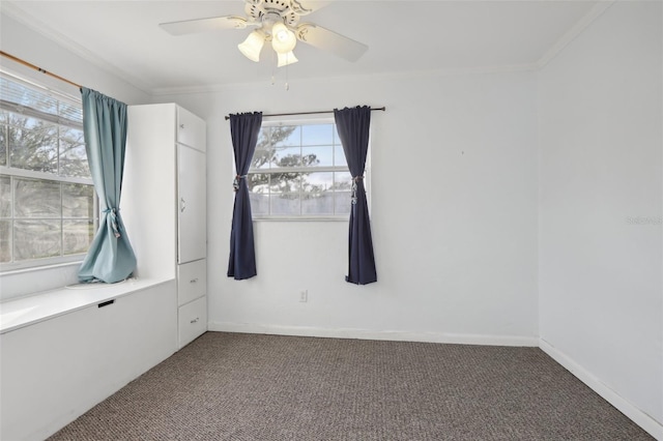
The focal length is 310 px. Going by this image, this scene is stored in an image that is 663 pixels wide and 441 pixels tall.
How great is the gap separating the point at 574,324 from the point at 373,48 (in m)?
2.67

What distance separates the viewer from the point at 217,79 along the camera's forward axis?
10.1ft

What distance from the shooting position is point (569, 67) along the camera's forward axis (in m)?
2.39

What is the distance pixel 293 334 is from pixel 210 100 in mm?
2582

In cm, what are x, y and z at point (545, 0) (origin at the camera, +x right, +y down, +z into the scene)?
(136, -140, 196)

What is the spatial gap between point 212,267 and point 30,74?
2.06 metres

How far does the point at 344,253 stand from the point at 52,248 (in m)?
2.40

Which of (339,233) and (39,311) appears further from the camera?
(339,233)

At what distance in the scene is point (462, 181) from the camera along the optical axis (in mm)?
2902

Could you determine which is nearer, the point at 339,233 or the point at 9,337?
the point at 9,337

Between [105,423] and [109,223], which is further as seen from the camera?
[109,223]

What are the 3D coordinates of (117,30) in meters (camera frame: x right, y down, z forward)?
(-1.57, -1.39, 2.25)

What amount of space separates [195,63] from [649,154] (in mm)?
3335

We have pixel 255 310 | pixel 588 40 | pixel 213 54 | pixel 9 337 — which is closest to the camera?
pixel 9 337

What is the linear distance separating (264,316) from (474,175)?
2.49 m

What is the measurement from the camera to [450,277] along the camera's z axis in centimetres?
293

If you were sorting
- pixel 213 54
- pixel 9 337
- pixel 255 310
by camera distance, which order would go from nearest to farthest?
pixel 9 337 < pixel 213 54 < pixel 255 310

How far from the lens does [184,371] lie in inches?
93.8

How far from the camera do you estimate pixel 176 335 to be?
2734mm

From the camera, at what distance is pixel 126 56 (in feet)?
8.57

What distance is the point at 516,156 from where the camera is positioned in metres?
2.84

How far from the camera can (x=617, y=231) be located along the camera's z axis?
193cm

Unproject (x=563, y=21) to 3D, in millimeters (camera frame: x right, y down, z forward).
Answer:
(1634, -1407, 2174)
